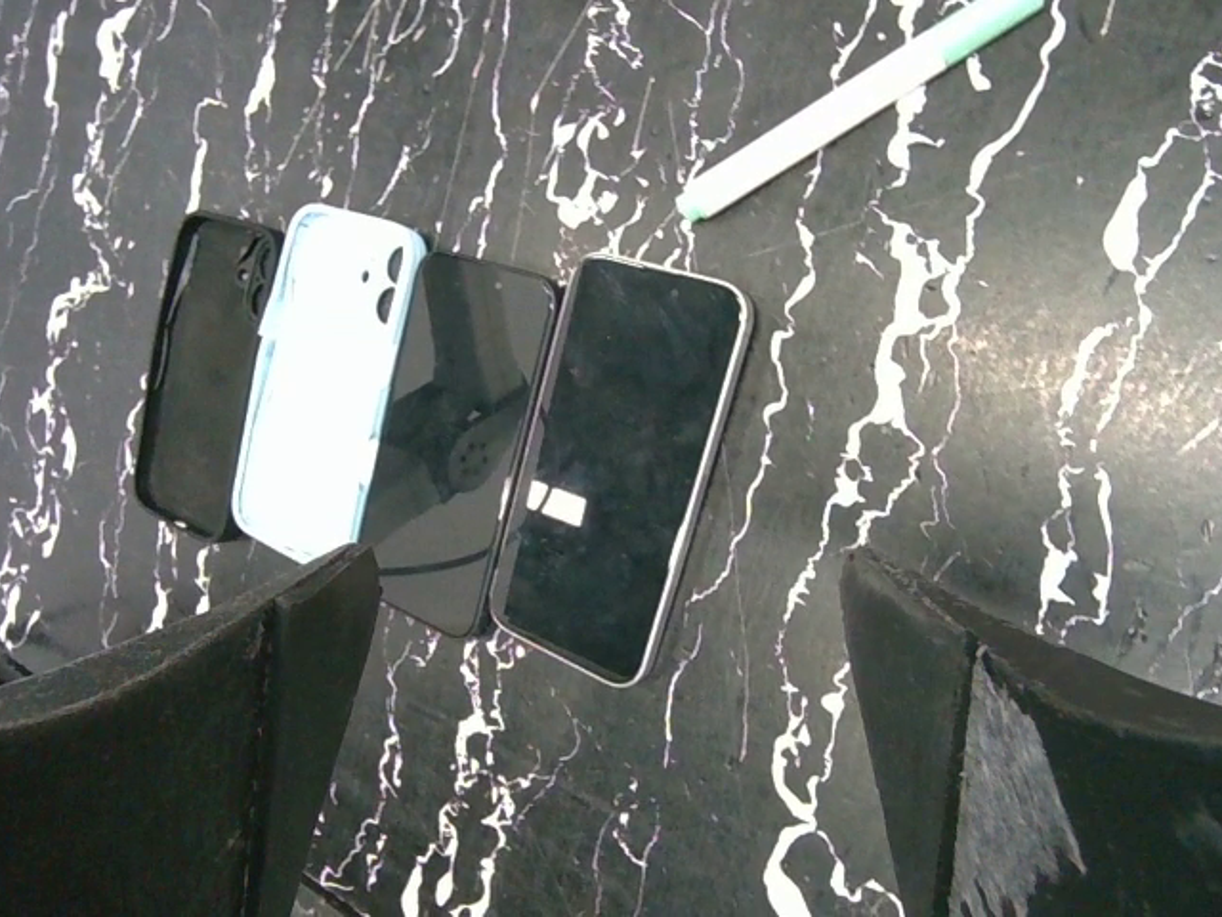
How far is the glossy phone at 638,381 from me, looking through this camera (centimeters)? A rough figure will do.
29 centimeters

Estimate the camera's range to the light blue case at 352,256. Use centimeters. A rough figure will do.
36 centimeters

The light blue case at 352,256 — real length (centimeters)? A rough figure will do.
15 centimeters

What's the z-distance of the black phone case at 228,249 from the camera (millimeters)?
393 millimeters

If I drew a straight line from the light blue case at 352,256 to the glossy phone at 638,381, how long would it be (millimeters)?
153 millimeters

